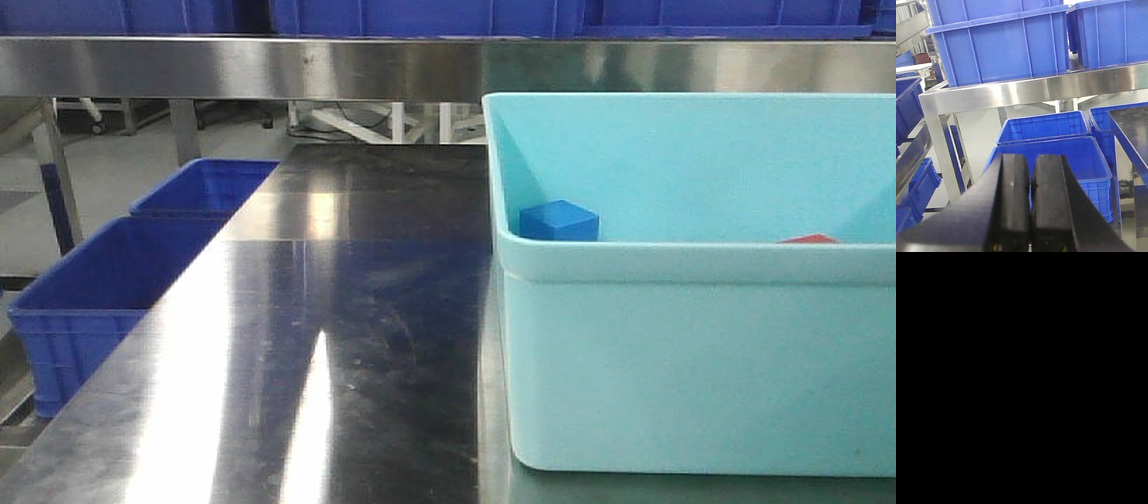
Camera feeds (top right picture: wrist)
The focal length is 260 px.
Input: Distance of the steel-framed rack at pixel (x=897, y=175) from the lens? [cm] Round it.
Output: Depth: 95 cm.
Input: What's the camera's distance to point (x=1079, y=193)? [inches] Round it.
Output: Estimated at 4 in.
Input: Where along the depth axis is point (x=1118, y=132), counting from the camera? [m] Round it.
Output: Depth: 0.54 m.
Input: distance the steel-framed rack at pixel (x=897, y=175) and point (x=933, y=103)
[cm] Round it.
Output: Straight line: 43 cm.
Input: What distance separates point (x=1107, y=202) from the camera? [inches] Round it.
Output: The camera is 32 in from point (x=1107, y=202).
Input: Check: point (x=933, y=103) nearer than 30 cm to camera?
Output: No
